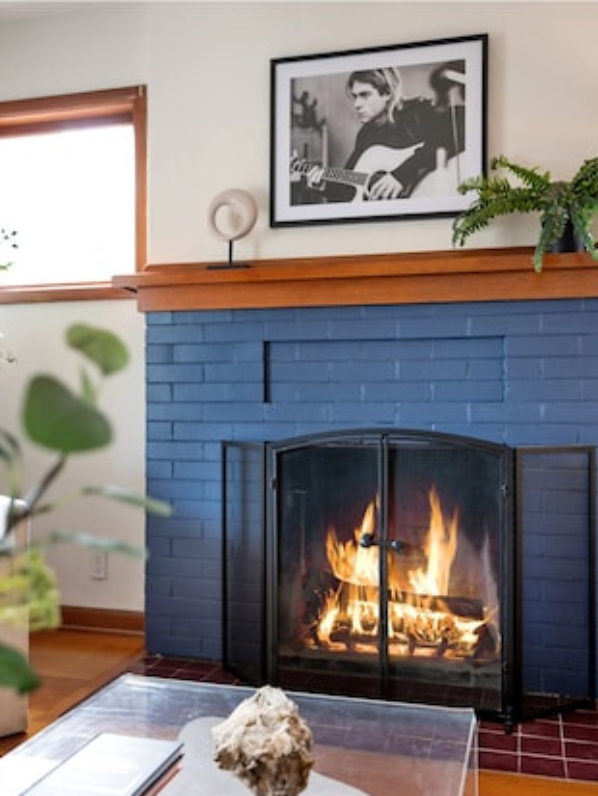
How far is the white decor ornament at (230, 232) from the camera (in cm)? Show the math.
Opposite edges: (232, 188), (232, 268)
True size: about 27.5 cm
Size in pixels = 268 - 188 = 80 px
Focal length: about 760 px
Depth = focal length * true size / size in pixels = 760 * 27.5 / 80 = 261.2 cm
